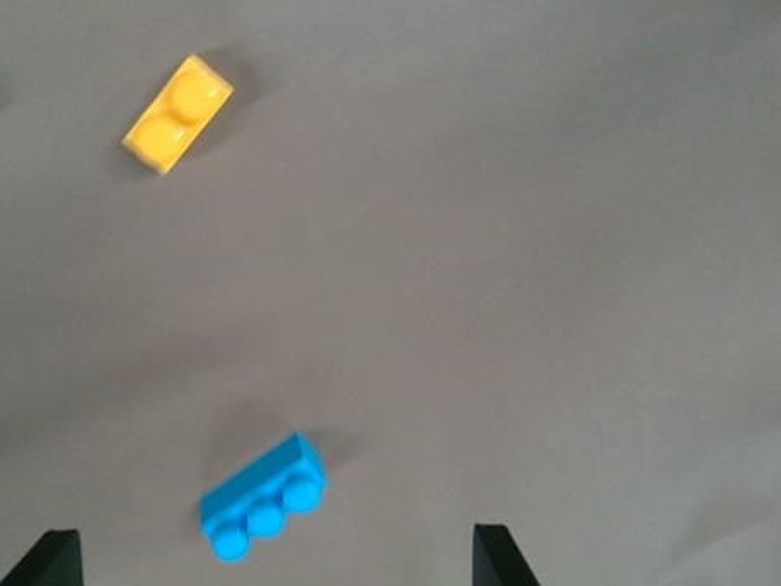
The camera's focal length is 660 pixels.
Suppose the yellow block at pixel 190,99 gets flicked horizontally so it leaves the picture as soon as possible. Does it go left or right? left
If I draw an arrow from the yellow block at pixel 190,99 to the gripper, does it point left or right? right
